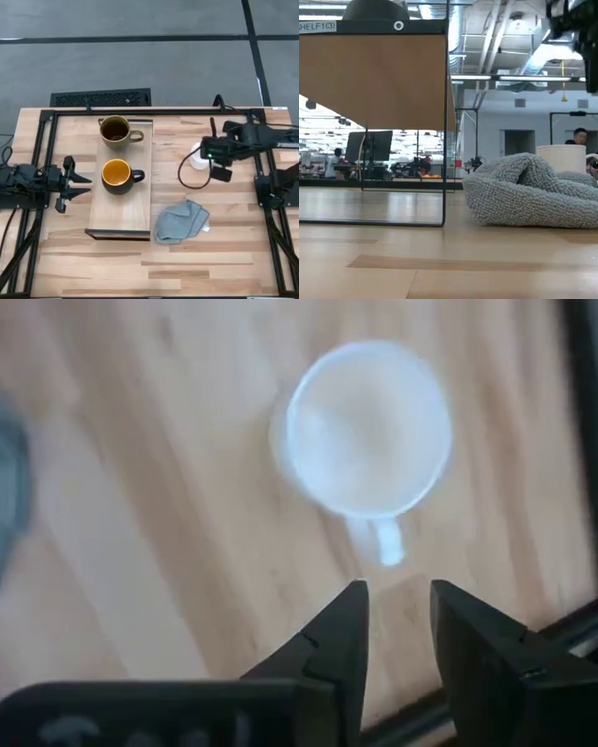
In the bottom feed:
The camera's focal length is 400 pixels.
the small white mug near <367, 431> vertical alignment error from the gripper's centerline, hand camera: 17 mm up
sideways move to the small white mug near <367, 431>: 5 mm left
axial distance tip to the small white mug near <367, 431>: 198 mm
